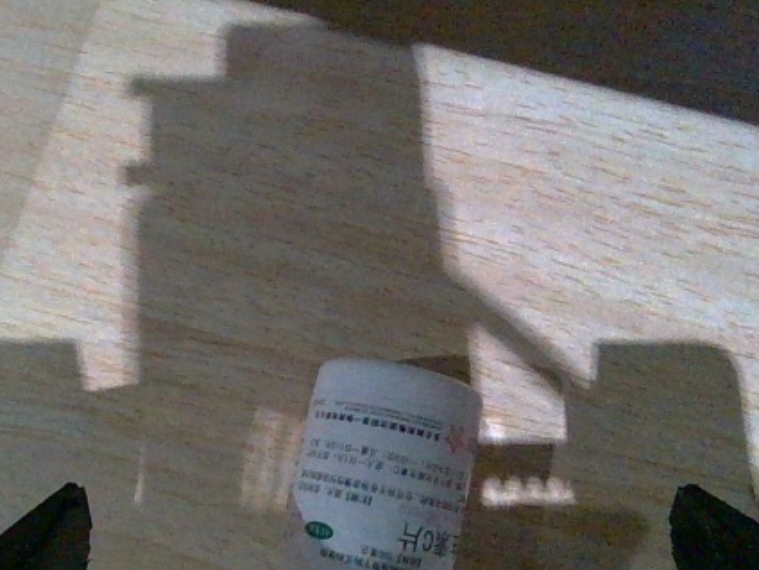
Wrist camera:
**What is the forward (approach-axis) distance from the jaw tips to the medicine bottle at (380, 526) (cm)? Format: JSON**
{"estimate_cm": 0.7}

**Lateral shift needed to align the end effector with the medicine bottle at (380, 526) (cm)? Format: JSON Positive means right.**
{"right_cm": 0.2}

